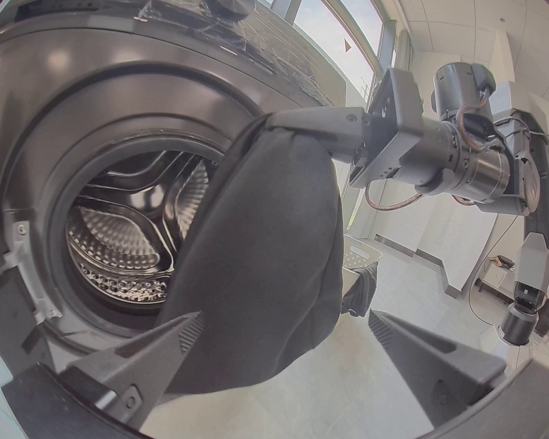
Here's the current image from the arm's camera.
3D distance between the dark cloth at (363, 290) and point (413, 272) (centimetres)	156.5
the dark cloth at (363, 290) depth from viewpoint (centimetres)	53.3
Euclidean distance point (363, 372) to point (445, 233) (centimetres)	238.8
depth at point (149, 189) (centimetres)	39.7
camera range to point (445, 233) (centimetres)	178.3
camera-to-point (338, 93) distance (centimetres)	29.3
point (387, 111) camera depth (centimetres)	8.0
